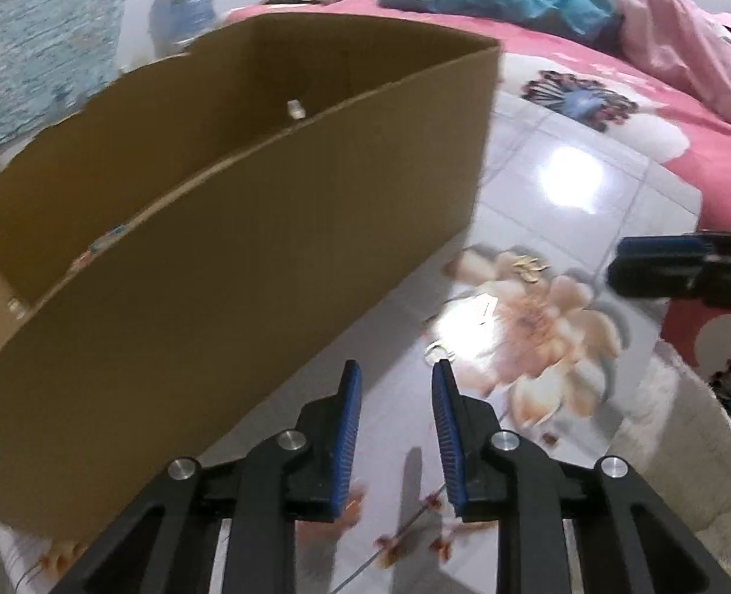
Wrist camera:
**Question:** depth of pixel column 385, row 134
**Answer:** 10.8 centimeters

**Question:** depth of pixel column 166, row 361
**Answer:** 9.6 centimeters

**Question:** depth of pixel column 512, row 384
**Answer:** 15.2 centimeters

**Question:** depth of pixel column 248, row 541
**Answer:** 5.1 centimeters

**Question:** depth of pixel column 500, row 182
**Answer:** 23.0 centimeters

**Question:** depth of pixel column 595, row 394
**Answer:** 14.3 centimeters

